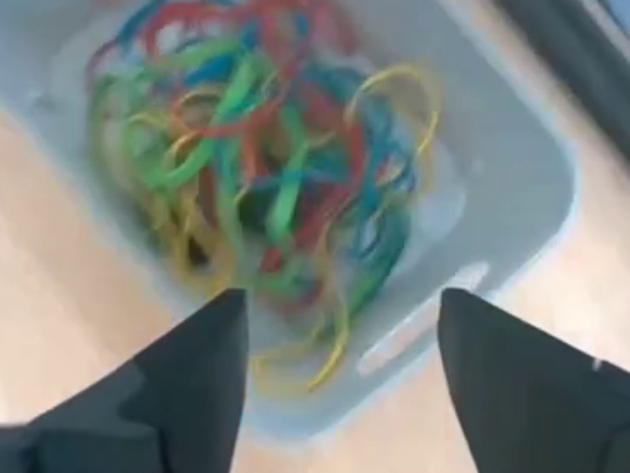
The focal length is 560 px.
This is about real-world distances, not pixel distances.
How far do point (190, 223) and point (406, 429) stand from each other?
136mm

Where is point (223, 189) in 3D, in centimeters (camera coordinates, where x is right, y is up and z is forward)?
(-3.4, 1.7, 20.1)

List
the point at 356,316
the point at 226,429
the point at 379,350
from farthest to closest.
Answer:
1. the point at 356,316
2. the point at 379,350
3. the point at 226,429

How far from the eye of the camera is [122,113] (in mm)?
229

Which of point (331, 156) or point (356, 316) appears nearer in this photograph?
point (331, 156)

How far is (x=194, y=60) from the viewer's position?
0.697 ft

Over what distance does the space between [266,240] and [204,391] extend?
13.7cm

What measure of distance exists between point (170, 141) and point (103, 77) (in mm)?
61

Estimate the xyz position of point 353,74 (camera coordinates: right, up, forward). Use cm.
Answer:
(1.6, 6.8, 23.3)

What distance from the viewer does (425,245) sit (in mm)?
252

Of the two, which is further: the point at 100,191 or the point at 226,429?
the point at 100,191

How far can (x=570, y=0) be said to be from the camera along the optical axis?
250 millimetres

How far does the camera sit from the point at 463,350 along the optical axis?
95mm

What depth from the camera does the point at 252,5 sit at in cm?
23.0

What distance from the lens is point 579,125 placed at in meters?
0.261

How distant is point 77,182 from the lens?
0.245 meters

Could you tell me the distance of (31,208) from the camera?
24.5cm

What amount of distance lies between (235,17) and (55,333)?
0.162 meters

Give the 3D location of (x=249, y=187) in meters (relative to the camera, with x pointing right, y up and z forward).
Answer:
(-0.024, 0.018, 0.202)

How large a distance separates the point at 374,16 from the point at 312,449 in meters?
0.187

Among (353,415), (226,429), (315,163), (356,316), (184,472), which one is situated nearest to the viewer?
(184,472)

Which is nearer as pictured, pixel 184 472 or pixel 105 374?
pixel 184 472

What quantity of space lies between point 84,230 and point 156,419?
206 millimetres
